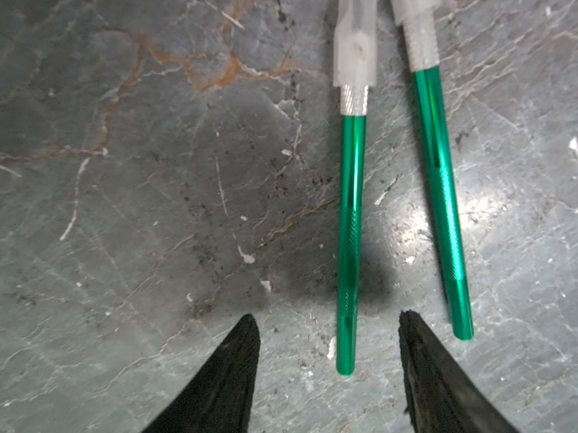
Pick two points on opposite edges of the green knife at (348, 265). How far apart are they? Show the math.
True size ≈ 9.3 cm
Edge pixels: (345, 375), (353, 116)
Size in pixels = √((353 - 345)² + (375 - 116)²) = 259 px
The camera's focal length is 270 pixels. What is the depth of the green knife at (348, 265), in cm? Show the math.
Depth = focal length × true size / size in pixels = 270 × 9.3 / 259 = 9.7 cm
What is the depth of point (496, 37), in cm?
8.2
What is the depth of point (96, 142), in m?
0.09
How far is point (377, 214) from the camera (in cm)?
9.6
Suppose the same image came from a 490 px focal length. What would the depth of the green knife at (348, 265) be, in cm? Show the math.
Depth = focal length × true size / size in pixels = 490 × 9.3 / 259 = 17.6 cm
